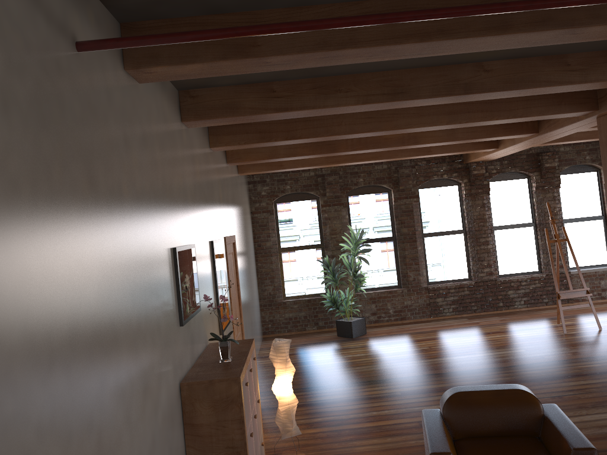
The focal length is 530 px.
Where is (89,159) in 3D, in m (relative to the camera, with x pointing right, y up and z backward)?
(-0.93, 0.19, -2.29)

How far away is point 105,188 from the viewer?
2.46 meters

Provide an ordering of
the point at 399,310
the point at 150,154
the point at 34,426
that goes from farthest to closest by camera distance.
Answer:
the point at 399,310 > the point at 150,154 > the point at 34,426

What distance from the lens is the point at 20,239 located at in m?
1.65

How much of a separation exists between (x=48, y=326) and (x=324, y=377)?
611cm

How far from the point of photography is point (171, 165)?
388 centimetres

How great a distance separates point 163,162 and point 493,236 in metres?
8.77

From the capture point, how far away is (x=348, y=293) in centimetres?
1028

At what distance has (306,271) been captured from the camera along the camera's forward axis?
10.8 m

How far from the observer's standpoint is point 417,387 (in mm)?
6591

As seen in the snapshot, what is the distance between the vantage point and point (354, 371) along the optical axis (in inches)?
298

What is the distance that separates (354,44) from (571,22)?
48.6 inches

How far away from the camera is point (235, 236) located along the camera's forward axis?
296 inches

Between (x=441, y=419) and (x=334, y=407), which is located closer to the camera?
(x=441, y=419)

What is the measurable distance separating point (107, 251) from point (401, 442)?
382cm

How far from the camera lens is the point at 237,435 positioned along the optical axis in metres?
3.46

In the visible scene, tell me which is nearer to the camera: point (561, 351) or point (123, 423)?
point (123, 423)

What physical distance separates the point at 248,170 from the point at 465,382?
4615 millimetres

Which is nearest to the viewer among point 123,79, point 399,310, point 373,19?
point 373,19

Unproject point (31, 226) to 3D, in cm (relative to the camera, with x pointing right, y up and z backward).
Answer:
(-90, -7, -173)

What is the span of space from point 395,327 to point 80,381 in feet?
29.1

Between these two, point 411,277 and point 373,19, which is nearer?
point 373,19

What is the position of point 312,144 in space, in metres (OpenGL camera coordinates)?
(0.13, 0.82, -7.34)
